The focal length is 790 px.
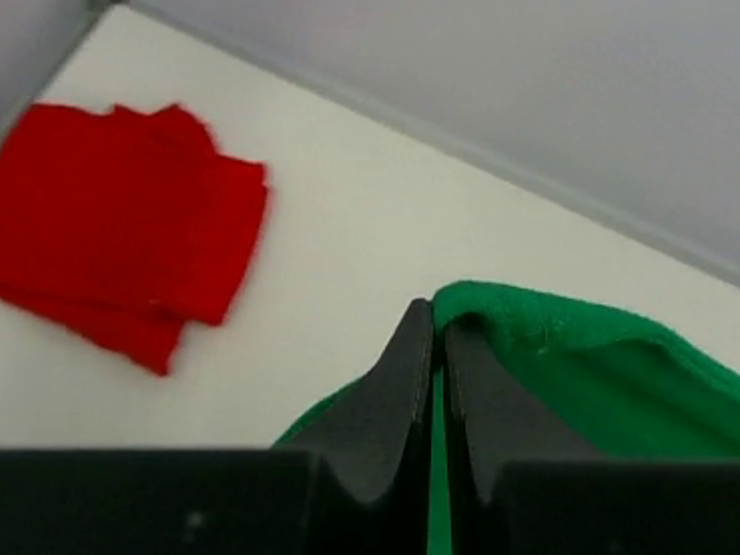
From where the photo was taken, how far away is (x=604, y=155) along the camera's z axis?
2.633 feet

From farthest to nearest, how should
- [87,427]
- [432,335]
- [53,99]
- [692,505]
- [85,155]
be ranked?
[53,99] → [85,155] → [87,427] → [432,335] → [692,505]

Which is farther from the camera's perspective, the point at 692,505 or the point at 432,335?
the point at 432,335

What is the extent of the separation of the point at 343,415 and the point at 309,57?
2.522ft

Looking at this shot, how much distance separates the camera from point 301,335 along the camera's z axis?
709mm

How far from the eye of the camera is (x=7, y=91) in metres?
0.73

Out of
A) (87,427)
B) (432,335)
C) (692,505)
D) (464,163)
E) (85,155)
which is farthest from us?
(464,163)

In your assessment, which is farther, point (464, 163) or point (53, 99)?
point (464, 163)

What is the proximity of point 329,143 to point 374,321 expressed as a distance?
0.648 feet

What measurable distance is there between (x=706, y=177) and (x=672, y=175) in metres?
0.03

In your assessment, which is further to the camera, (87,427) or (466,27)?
(466,27)

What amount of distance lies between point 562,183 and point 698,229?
0.17 metres

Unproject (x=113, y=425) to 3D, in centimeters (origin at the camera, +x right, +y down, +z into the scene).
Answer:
(-19.6, 11.3, 63.8)

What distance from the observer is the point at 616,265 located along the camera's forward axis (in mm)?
837

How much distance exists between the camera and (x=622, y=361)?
0.18 metres

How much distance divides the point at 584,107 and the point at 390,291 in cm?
26.4

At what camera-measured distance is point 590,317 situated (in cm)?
17.1

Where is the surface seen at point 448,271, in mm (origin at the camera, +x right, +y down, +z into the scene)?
(79, -6, 776)

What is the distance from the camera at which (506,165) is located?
849mm

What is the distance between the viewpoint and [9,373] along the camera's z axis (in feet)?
2.09

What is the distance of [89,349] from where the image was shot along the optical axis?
658mm

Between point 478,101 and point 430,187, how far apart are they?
0.334ft

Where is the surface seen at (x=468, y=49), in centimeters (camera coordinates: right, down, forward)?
(9.5, -22.0, 74.2)
